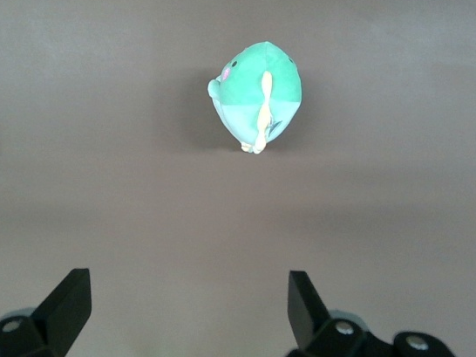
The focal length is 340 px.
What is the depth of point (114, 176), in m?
0.599
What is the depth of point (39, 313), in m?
0.115
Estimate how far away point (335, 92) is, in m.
0.566
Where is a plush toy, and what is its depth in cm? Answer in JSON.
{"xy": [256, 92], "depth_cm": 39.4}
